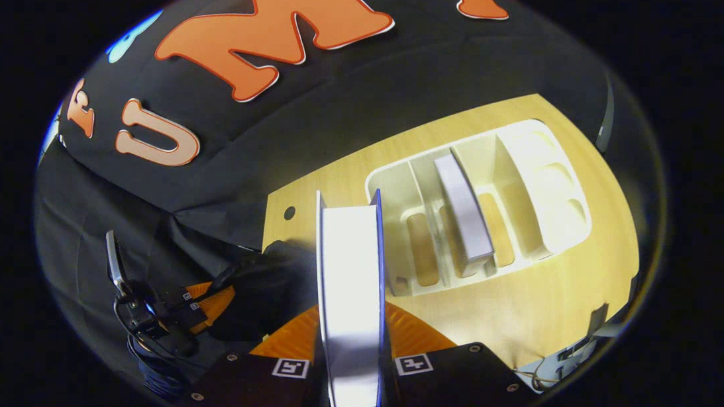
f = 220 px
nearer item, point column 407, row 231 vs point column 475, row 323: Point column 475, row 323.
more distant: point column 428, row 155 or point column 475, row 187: Point column 475, row 187.
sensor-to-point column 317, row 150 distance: 61 cm.
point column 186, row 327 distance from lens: 16 cm.
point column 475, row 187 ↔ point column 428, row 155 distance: 18 cm.
